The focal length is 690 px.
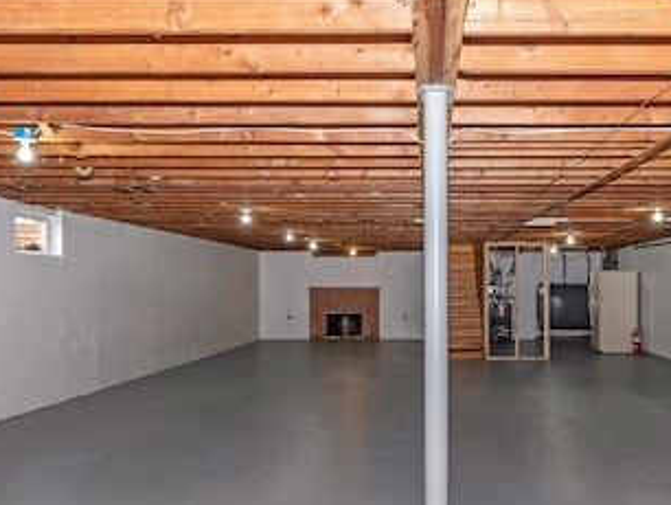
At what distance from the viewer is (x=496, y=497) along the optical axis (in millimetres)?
3741

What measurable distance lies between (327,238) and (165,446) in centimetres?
629

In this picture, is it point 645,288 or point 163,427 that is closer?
point 163,427

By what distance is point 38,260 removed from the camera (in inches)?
274

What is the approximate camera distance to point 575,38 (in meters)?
2.42

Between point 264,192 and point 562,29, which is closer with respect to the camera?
point 562,29

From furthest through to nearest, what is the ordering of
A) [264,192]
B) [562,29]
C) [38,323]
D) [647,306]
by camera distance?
[647,306], [38,323], [264,192], [562,29]

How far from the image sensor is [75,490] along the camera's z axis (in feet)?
13.5

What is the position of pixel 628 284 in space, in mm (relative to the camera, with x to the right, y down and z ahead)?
(5030, 551, 11275)

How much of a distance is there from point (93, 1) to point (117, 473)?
10.4 ft

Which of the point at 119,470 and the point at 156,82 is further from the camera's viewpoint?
the point at 119,470

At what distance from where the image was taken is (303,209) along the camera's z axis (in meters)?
7.06

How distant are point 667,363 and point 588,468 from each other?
20.7 ft

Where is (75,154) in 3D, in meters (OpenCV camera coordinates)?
(-1.48, -0.55, 4.23)

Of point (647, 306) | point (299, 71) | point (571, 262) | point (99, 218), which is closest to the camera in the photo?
point (299, 71)

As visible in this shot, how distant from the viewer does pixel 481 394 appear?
7.30m

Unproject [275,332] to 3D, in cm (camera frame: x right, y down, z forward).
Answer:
(-122, 174, 1474)

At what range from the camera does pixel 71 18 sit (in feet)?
7.70

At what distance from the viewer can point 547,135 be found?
12.0 feet

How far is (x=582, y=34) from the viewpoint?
2.21m

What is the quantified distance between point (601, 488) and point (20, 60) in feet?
11.8

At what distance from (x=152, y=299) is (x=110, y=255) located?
1.27m

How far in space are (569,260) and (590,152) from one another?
1061 cm
